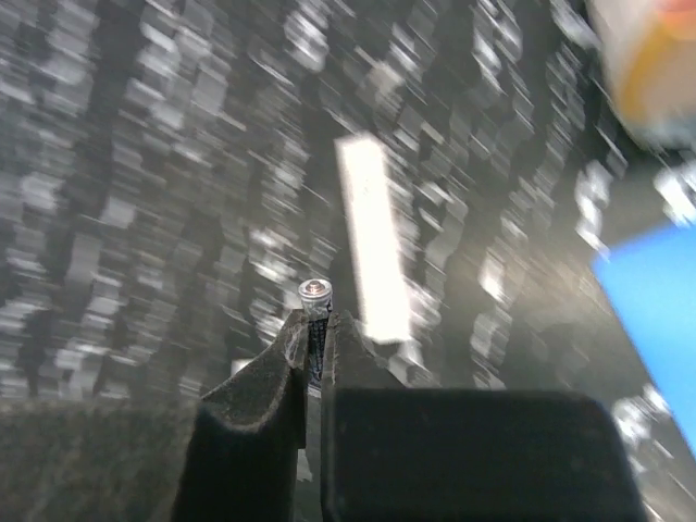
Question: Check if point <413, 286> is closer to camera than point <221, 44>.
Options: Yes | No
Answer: Yes

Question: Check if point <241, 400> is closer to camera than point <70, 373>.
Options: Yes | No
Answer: Yes

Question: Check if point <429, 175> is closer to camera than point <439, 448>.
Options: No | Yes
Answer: No

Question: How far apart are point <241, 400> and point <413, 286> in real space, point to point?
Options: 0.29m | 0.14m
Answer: 0.29m

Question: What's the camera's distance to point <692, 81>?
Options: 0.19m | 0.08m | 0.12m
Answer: 0.19m

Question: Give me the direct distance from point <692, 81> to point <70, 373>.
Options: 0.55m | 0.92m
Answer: 0.55m

